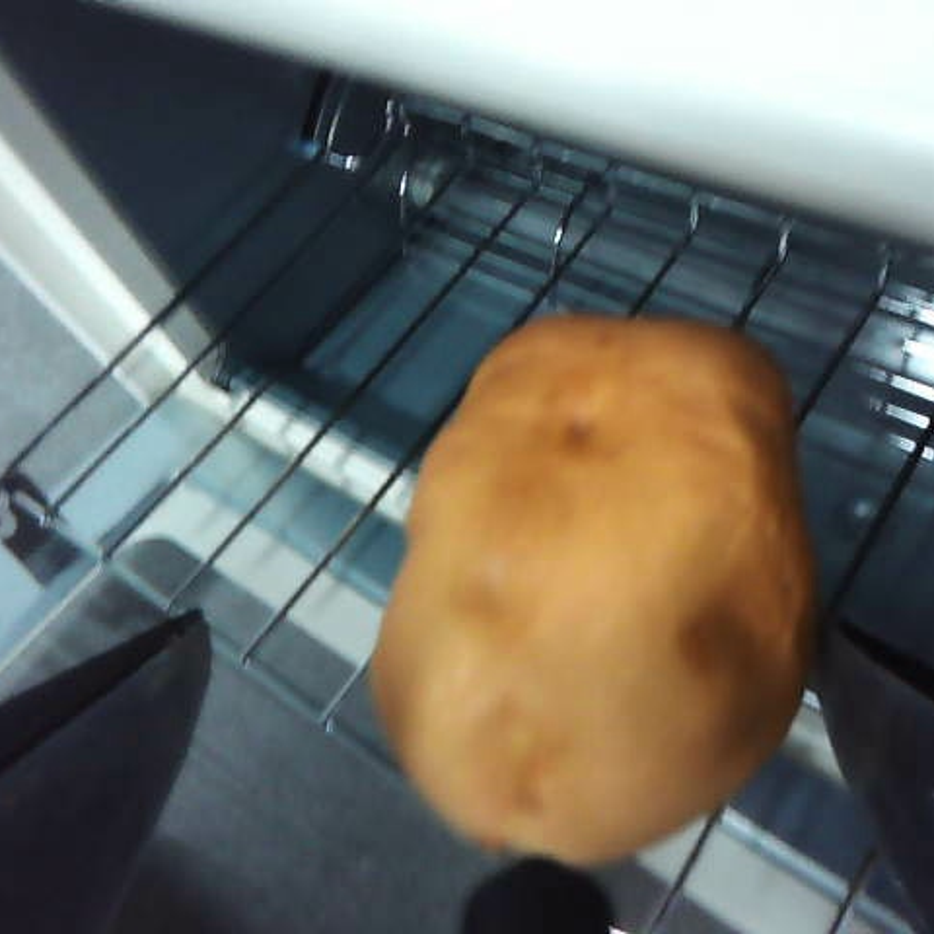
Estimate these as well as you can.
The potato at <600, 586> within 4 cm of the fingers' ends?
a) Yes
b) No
a)
